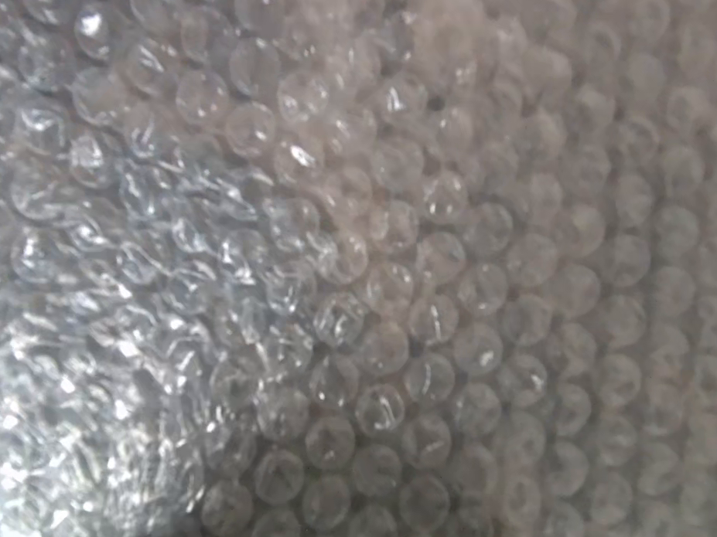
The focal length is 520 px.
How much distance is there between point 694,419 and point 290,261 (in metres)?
0.086

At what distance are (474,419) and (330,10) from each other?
7.8 cm

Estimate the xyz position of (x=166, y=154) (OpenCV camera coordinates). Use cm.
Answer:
(-3.6, -2.0, 9.7)

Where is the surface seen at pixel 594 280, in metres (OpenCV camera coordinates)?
(0.046, 0.002, 0.105)

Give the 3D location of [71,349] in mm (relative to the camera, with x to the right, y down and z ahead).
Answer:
(-54, 14, 94)

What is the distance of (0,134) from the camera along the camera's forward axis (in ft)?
0.307

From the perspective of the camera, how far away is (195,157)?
97 millimetres

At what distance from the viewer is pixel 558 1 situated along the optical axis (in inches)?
4.19

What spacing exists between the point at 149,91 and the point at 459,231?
6.3 cm

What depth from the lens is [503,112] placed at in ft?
0.342

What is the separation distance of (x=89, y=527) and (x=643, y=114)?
130 mm

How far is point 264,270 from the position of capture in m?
0.098

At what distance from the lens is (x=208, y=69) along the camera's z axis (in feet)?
0.322

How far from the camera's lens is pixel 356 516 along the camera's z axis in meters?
0.098

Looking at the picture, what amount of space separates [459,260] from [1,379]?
8.8 cm

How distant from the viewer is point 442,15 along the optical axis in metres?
0.104

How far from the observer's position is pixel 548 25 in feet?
0.348

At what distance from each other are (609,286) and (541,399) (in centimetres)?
2.5
